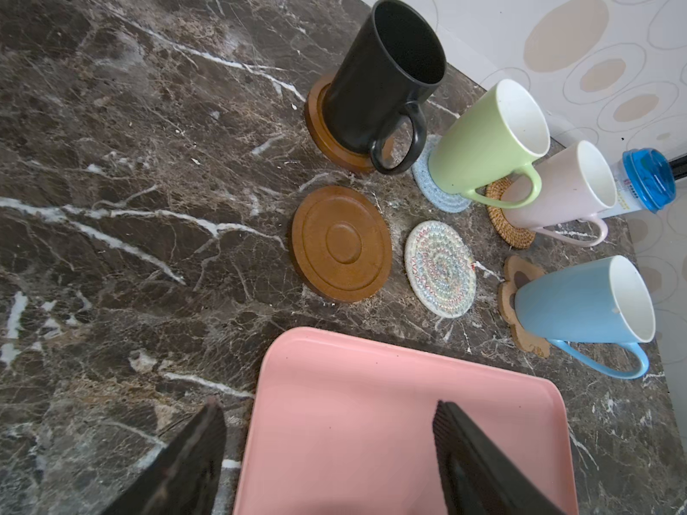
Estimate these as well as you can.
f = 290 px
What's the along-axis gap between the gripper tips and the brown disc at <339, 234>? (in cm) The brown disc at <339, 234> is 19.7 cm ahead.
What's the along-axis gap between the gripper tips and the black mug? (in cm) The black mug is 20.6 cm ahead.
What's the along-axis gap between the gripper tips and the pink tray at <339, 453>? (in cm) The pink tray is 7.9 cm ahead.
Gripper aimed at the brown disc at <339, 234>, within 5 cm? yes
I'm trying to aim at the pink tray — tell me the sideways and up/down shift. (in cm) It needs 0.9 cm to the right and 14.9 cm down.
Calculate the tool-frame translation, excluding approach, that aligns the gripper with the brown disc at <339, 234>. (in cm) The in-plane displacement from the gripper axis to the brown disc at <339, 234> amounts to 1.1 cm to the right and 2.0 cm down.
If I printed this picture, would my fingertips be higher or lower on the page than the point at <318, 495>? The fingertips are higher in the picture.
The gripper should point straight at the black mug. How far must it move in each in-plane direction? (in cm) 5.0 cm to the right and 10.7 cm up should do it.
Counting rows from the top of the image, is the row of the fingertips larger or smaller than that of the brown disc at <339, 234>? The row number is larger for the fingertips.
